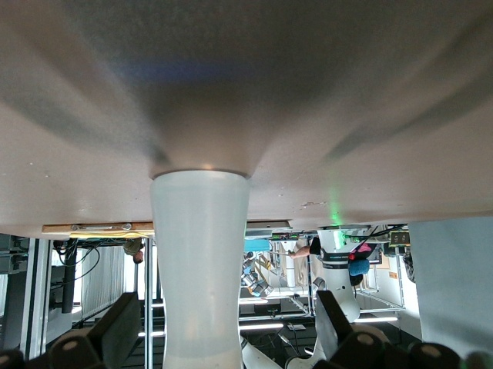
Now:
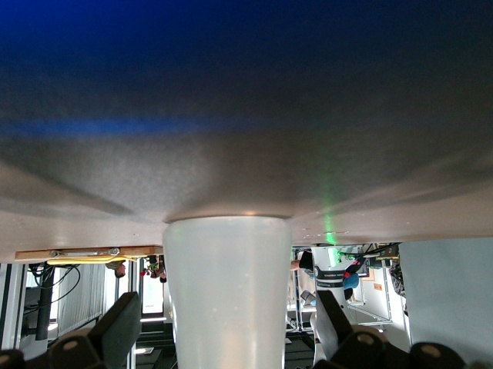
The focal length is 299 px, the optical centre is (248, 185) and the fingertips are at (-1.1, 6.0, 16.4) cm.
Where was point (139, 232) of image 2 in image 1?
[140, 196]
